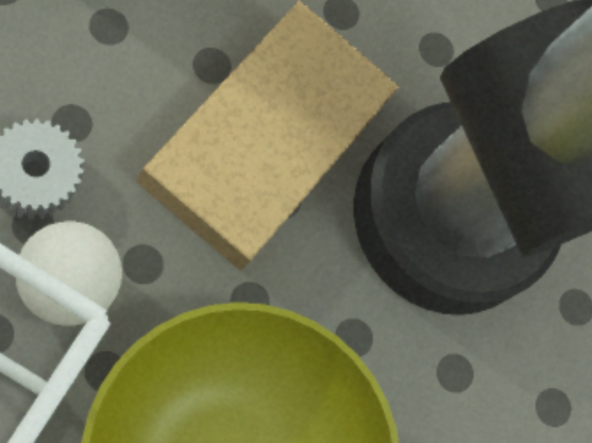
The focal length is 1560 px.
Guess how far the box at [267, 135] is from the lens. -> 0.686 m
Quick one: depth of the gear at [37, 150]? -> 0.665 m
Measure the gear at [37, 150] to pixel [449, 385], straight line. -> 0.209 m
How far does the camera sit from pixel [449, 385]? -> 0.701 m
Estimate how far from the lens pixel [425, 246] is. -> 0.677 m
